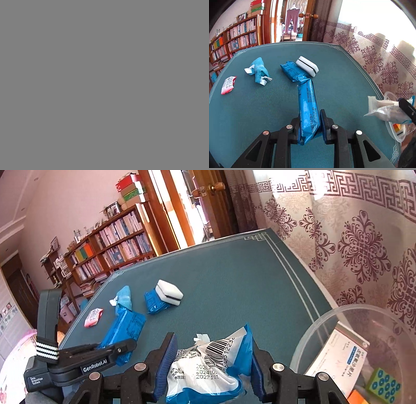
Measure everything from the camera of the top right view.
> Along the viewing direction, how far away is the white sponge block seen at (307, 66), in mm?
206 mm
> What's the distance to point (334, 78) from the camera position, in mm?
255 mm
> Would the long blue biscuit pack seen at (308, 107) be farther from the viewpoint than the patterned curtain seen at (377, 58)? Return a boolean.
false
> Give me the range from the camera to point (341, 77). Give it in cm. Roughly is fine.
26 cm
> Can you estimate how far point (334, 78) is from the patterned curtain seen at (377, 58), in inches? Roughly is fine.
10 in
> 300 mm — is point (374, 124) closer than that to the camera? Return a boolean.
true
